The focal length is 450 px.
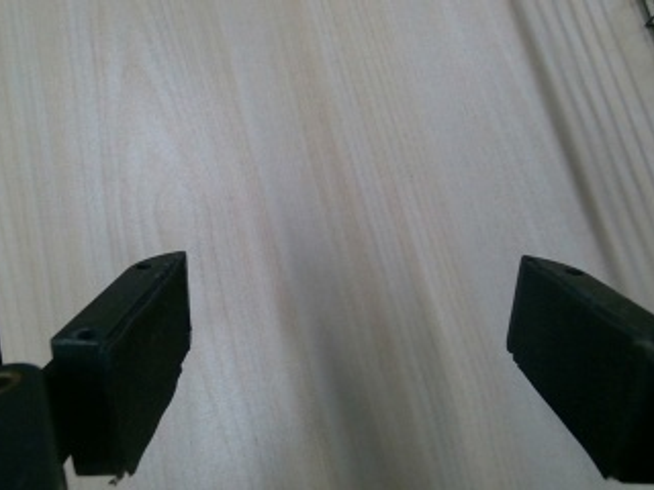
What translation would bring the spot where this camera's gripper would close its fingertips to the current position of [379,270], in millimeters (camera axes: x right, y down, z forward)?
(14, 2, 36)

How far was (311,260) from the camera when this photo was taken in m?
0.151

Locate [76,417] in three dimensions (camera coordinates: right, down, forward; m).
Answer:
(-0.037, 0.026, 0.064)

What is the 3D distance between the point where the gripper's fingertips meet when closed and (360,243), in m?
0.039

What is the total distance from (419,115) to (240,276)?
0.273 ft

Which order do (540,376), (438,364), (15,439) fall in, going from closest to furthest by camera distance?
(15,439), (540,376), (438,364)

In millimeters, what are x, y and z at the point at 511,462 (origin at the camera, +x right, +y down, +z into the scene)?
(57, 68, 140)

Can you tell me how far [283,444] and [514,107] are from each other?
136 mm

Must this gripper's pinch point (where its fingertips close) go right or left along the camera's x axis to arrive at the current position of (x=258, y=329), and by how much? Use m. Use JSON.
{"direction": "left", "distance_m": 0.027}

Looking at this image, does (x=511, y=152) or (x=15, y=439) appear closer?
(x=15, y=439)

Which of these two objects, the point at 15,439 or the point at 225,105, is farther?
the point at 225,105

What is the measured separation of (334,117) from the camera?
156mm

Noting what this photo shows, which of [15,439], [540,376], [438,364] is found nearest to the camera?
[15,439]

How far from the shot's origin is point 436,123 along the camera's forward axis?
15.4cm

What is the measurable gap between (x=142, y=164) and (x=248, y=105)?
4.4 centimetres

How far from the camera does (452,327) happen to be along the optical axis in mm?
145

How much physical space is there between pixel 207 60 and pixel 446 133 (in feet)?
0.298

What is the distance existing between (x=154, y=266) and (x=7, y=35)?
15.2 cm

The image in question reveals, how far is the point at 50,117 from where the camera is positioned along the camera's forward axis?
0.537ft

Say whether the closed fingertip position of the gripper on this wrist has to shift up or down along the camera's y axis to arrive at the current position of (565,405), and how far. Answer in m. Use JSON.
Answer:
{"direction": "down", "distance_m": 0.022}

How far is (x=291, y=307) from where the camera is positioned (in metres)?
0.149

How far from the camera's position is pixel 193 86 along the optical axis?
6.34 inches

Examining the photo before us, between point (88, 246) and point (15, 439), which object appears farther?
point (88, 246)

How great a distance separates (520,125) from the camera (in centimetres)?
15.2

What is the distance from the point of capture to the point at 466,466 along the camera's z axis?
140mm

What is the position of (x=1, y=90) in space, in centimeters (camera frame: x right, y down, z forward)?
(-12.8, -6.0, 16.7)

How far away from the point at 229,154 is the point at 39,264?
0.081 metres
